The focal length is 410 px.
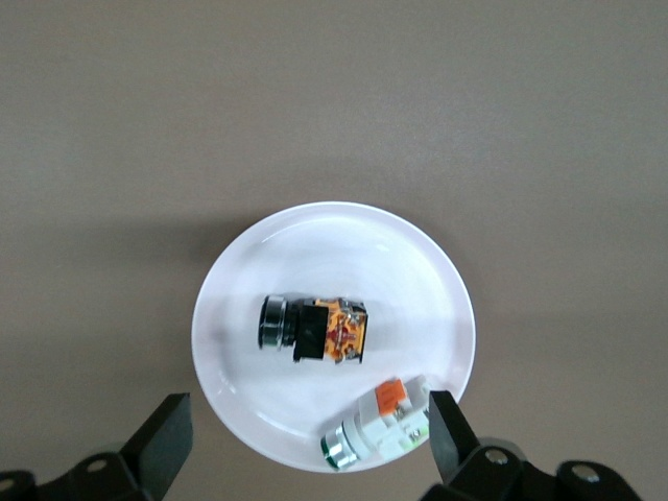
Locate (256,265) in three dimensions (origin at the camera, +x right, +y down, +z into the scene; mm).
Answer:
(-53, 9, 268)

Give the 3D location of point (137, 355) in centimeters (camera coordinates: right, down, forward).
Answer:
(-14.0, 7.2, 28.2)

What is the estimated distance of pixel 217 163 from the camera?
0.262 m

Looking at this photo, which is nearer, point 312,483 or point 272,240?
point 272,240

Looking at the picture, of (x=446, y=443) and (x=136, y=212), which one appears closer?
(x=446, y=443)

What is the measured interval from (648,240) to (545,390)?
0.125m

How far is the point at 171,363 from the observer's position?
11.13 inches

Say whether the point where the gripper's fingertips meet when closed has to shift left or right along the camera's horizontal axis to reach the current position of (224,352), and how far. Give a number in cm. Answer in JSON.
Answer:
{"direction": "left", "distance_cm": 6.5}

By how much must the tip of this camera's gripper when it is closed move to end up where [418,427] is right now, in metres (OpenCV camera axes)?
(0.062, 0.050, 0.089)

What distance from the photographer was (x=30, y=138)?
0.259 m

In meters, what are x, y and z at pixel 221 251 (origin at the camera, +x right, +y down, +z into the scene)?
(-0.077, -0.001, 0.272)

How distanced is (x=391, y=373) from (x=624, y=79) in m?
0.244

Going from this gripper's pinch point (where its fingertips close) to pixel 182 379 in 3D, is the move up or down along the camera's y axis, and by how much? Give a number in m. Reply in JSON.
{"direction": "down", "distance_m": 0.030}

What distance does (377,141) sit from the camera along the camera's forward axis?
0.855ft

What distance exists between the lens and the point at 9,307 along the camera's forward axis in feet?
0.905

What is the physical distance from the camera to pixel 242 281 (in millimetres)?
269

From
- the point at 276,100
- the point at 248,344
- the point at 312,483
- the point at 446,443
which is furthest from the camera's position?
the point at 312,483

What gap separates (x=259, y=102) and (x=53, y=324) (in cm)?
20.8

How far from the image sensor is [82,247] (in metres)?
0.270

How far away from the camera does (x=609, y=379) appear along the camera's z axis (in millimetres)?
286

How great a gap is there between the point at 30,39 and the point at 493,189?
30.8 centimetres

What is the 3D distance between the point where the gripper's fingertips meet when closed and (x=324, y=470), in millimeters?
142

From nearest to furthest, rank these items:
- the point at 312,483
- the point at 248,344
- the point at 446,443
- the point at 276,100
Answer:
the point at 446,443, the point at 276,100, the point at 248,344, the point at 312,483

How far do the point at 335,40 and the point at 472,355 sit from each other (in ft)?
0.724

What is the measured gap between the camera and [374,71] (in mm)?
254

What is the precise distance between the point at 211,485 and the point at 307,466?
0.263 feet

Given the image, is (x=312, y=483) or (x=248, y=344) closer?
(x=248, y=344)
